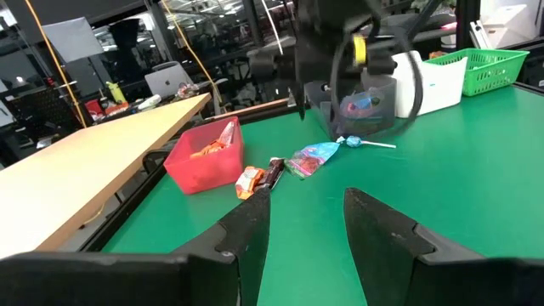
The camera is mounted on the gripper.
3D distance between point x=263, y=217 and point x=502, y=33: 300.1cm
closer: point x=224, y=80 or point x=455, y=239: point x=455, y=239
which nearer point x=121, y=188 or point x=263, y=217: point x=263, y=217
point x=92, y=167 depth (from camera): 72.3cm
range to point x=502, y=33: 221.3cm
